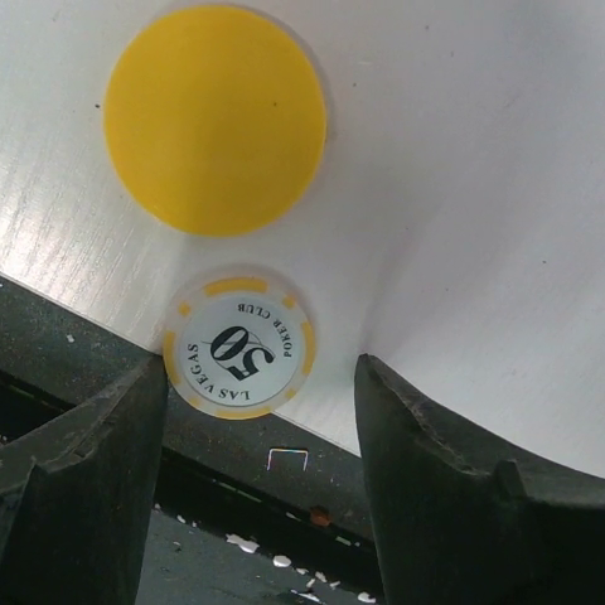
| fingertip closer (the yellow button seen at (216, 101) or the yellow-white chip seen at (237, 345)) | yellow-white chip |
